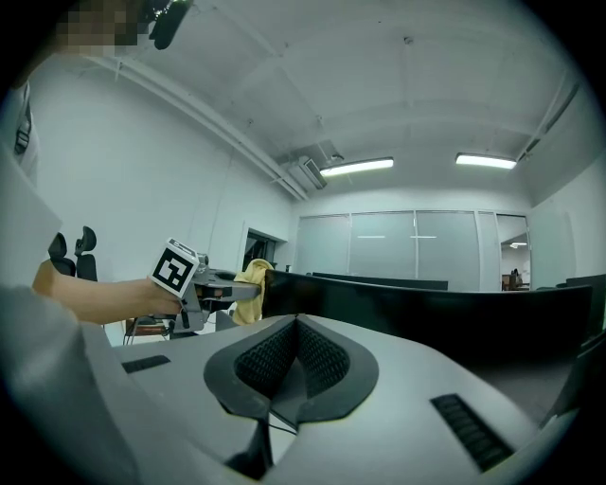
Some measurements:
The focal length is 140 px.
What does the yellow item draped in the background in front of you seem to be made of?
It seems to be made of soft fabric.
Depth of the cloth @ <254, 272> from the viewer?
roughly 0.29 m
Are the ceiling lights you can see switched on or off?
Switched on
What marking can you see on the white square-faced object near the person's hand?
It has a black-and-white square marker pattern, like a fiducial tag.
